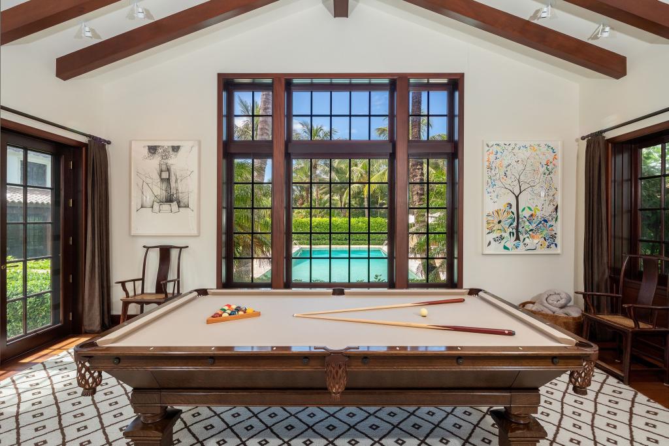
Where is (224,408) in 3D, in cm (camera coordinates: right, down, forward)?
(-79, 134, 249)

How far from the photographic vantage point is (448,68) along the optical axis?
4.18 m

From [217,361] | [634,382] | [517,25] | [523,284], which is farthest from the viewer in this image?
[523,284]

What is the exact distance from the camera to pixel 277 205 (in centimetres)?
422

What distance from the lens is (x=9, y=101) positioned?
308 centimetres

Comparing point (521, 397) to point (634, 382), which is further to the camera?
point (634, 382)

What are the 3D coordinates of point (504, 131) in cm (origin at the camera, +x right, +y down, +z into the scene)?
(206, -110, 418)

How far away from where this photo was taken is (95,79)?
13.6 ft

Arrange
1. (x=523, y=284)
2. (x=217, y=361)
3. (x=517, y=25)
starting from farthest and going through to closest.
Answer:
(x=523, y=284)
(x=517, y=25)
(x=217, y=361)

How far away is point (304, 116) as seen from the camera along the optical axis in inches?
172

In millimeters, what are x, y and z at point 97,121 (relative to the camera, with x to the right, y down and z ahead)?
(-2883, -1225, 4195)

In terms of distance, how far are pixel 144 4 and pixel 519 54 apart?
13.6 feet

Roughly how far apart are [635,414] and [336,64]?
167 inches

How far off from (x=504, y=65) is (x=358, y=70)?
1.75m

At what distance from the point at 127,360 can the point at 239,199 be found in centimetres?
298

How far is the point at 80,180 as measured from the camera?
13.2ft

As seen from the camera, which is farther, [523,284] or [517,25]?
[523,284]

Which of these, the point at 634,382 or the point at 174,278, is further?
the point at 174,278

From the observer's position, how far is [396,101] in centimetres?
421

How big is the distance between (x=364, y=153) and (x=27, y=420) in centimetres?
385

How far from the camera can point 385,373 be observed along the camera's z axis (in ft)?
5.57

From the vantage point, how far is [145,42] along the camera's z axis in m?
3.66

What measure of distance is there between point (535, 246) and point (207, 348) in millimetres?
3949
